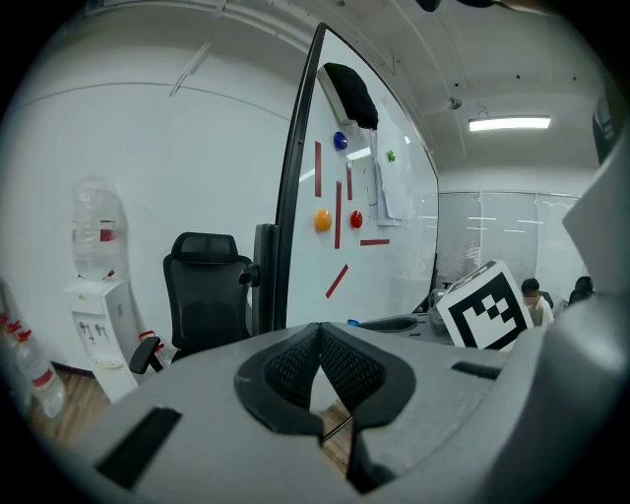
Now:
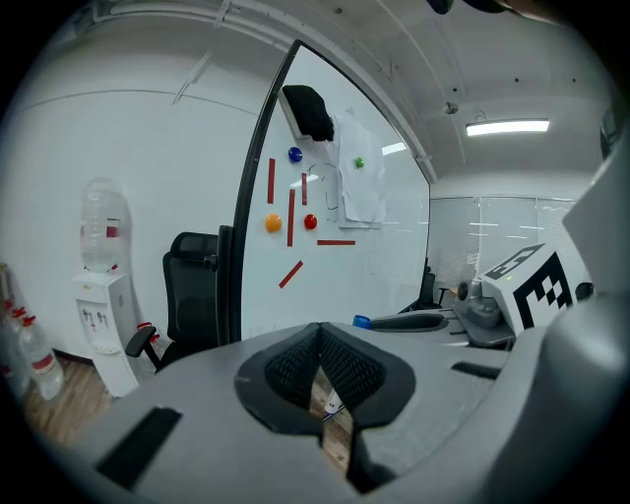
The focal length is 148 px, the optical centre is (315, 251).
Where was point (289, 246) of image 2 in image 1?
[337, 248]
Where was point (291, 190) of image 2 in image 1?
[338, 182]
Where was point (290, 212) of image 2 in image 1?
[338, 207]
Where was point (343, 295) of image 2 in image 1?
[377, 297]
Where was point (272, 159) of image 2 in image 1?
[318, 145]
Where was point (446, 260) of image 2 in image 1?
[445, 254]
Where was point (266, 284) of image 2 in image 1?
[313, 294]
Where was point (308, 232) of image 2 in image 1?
[353, 231]
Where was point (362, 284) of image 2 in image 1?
[392, 284]
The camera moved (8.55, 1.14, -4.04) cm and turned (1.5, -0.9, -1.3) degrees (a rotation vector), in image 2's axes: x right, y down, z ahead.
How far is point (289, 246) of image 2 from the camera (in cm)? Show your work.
Same point in image 1: (337, 248)
Lens distortion: small
Without the rotation = (337, 248) rotated by (-1.5, 0.9, 1.3) degrees = (339, 252)
Shift in x = 339 - 289 = 50 px
Pixels from centre = 339 - 315 = 24 px
Depth = (focal length · move right - pixels from centre · move ahead) / shift = (148 · 8.55 - 24 · (-4.04)) / 50 = (1265.4 - (-96.96)) / 50 = 1362.36 / 50 = 27.2 cm
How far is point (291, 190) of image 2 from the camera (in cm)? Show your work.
Same point in image 1: (338, 182)
Lens distortion: small
Without the rotation = (338, 182) rotated by (-1.5, 0.9, 1.3) degrees = (342, 187)
Shift in x = 342 - 291 = 51 px
Pixels from centre = 342 - 315 = 27 px
Depth = (focal length · move right - pixels from centre · move ahead) / shift = (148 · 8.55 - 27 · (-4.04)) / 51 = (1265.4 - (-109.08)) / 51 = 1374.48 / 51 = 27.0 cm
